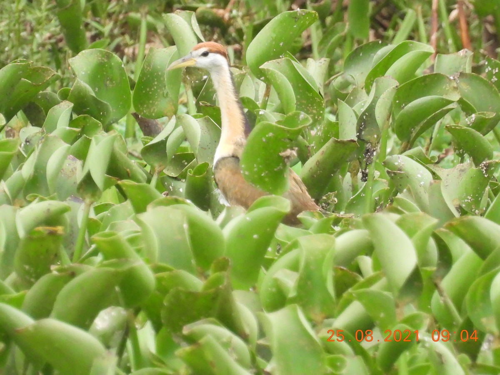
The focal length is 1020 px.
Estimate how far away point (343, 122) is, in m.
0.891
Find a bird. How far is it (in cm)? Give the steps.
Location: (237, 136)
Edges: (195, 46), (284, 223)
Size in the image = √((284 − 195)² + (223 − 46)²) = 198 px
Real size ≈ 19.9 cm
Depth = focal length × real size / size in the image = 1020 × 19.9 / 198 = 102.5 cm
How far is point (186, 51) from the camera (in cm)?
102.5
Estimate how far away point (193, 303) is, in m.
0.650
